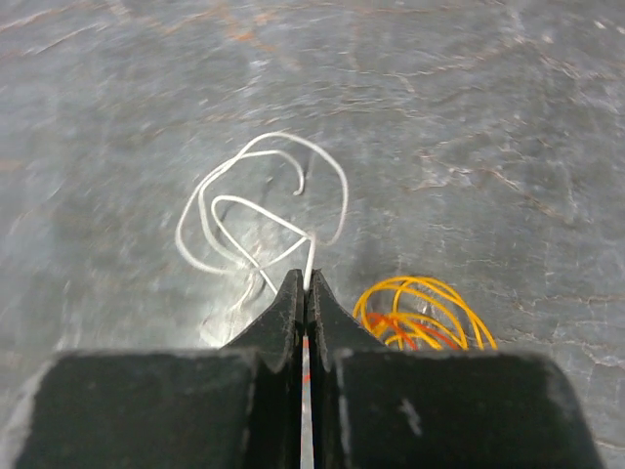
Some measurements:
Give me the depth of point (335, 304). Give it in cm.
10.9 cm

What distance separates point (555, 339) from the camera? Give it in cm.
19.2 cm

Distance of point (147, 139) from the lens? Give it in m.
0.231 m

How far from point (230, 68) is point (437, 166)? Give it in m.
0.133 m

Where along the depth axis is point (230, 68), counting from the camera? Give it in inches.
8.9 in

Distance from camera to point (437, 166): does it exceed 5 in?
yes

